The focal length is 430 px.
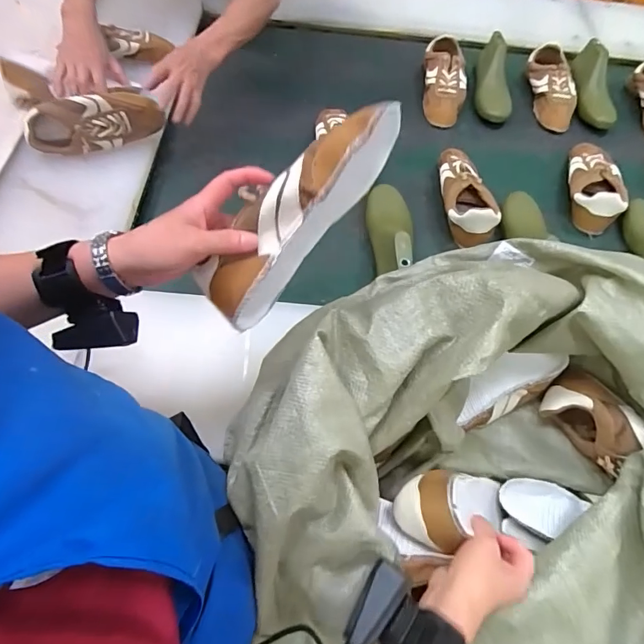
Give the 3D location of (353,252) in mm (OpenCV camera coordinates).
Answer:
(59, -131, 817)

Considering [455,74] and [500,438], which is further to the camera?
[455,74]

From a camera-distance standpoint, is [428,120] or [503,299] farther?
[428,120]

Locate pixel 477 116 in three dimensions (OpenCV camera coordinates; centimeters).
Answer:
(35.7, -47.2, 99.5)

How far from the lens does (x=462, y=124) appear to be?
3.226 feet

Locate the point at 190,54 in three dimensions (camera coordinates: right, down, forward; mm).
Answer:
(-232, -472, 765)

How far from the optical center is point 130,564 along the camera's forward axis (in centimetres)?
18.6

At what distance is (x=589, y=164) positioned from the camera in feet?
2.935

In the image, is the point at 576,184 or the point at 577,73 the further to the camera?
the point at 577,73

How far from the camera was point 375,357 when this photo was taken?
0.433 m

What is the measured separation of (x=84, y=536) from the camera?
0.186 m

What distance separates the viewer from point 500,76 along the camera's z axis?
969 mm

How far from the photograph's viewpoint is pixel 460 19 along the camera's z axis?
1115 millimetres

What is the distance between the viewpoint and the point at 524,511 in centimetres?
54.2

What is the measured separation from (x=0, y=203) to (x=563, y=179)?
1.077 m

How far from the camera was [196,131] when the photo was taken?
0.888 m

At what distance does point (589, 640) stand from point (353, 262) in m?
0.612

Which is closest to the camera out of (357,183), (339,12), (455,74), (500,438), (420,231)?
(357,183)

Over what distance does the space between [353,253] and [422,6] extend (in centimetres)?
76.8

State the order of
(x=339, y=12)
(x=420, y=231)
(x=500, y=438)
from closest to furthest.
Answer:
(x=500, y=438) → (x=420, y=231) → (x=339, y=12)

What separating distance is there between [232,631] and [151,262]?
1.107ft

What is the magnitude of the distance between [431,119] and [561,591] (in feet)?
3.008

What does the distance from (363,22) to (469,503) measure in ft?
3.800
